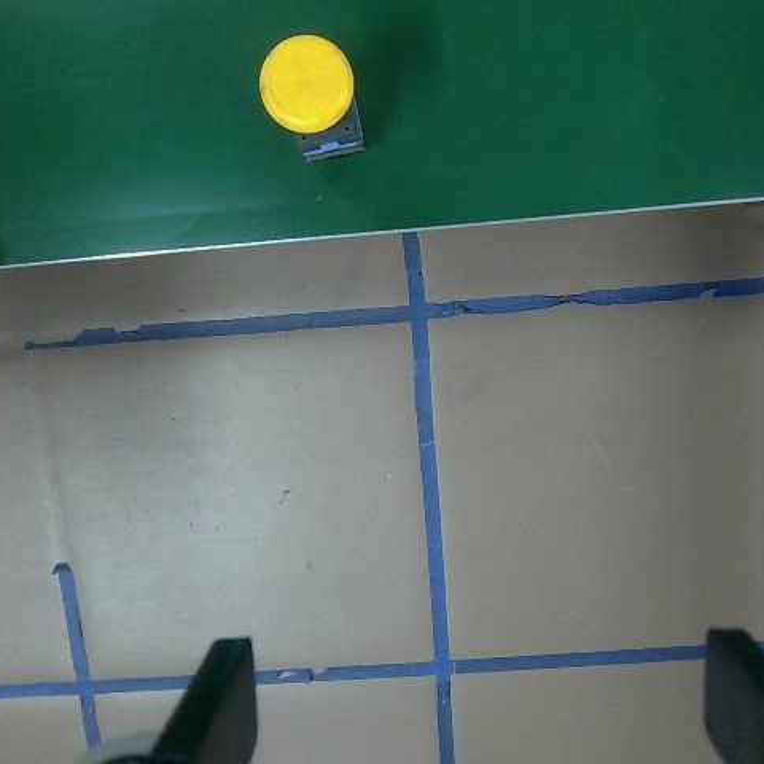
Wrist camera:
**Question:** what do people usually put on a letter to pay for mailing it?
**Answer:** a postage stamp

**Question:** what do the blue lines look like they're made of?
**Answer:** they look like strips of blue masking tape.

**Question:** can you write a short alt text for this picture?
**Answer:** a round yellow button sits on a green surface above a tan surface marked with blue lines.

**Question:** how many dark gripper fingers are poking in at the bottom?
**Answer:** two

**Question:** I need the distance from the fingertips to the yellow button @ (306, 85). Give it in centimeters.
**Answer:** Approximately 26.1 cm.

